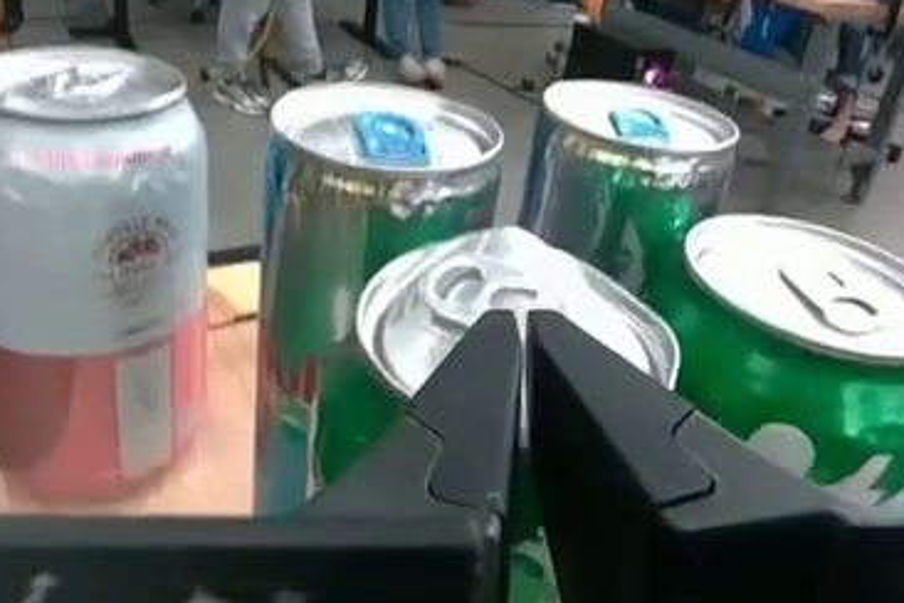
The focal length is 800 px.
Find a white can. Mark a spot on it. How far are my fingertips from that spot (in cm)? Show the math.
Where the fingertips would meet: pixel (536, 348), depth ≈ 10.9 cm
White can: pixel (77, 137), depth ≈ 19.0 cm
Ahead = object depth - fingertip depth = 19.0 - 10.9 = 8.1 cm
Right of the fingertips ≈ -10.1 cm
Down from the fingertips ≈ -3.6 cm
Distance = √(ahead² + right² + down²) = √(8.1² + (-10.1)² + (-3.6)²) = 13.4 cm
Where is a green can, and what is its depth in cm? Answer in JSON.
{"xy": [818, 329], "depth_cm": 14.4}
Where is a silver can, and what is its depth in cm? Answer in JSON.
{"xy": [631, 149], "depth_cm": 19.3}
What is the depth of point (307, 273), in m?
0.170
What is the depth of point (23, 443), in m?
0.226
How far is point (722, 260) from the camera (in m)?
0.162
